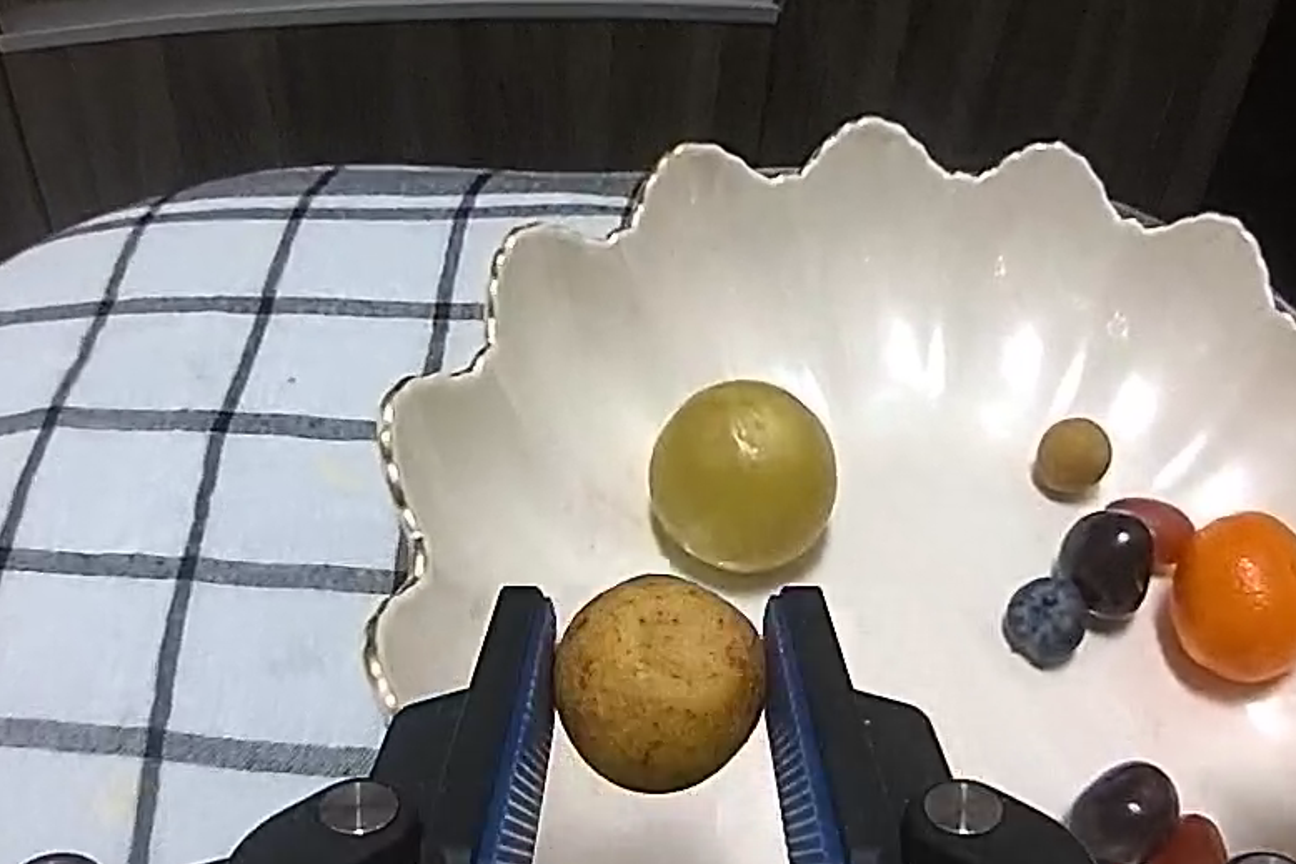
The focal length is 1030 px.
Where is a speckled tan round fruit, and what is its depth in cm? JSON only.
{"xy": [660, 683], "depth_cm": 10.6}
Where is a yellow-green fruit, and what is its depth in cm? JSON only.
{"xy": [742, 475], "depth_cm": 24.1}
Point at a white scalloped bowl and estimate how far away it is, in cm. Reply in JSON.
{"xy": [935, 322], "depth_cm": 31.3}
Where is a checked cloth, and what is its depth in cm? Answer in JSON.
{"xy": [55, 488], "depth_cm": 26.4}
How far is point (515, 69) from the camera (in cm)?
70.8
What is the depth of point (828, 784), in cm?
8.0
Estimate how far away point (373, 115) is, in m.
0.721
